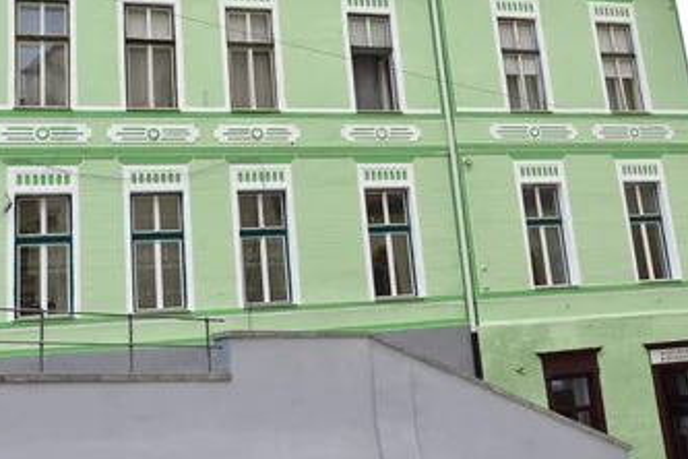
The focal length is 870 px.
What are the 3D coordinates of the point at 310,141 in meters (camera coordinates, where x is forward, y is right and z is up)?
(15.29, -0.59, 1.55)

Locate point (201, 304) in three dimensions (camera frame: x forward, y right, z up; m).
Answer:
(13.95, -2.29, -1.20)

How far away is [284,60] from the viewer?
15496 mm

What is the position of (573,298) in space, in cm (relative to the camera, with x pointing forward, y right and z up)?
(1638, 422, -126)

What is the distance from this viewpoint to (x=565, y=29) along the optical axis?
17753 millimetres

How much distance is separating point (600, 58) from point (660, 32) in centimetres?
172

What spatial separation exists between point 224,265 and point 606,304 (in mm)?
7287

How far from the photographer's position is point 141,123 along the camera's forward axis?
14237 millimetres

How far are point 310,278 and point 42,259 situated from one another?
437cm

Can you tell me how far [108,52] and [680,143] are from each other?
1152 cm

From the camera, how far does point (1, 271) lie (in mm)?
12912

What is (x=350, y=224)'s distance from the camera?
15232 millimetres

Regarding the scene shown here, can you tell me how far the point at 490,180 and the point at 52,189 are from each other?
7.87 metres

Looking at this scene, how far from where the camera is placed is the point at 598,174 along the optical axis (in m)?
17.2

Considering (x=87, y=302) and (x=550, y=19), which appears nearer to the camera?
(x=87, y=302)

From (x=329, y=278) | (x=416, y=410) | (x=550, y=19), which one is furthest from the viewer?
(x=550, y=19)

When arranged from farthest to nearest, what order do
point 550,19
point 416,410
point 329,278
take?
point 550,19 > point 329,278 > point 416,410

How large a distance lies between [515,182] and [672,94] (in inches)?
176

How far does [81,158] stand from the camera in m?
13.8

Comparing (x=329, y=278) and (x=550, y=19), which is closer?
(x=329, y=278)

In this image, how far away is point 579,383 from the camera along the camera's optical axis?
16.3 m

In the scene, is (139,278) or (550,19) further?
(550,19)

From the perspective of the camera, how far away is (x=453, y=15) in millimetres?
16920
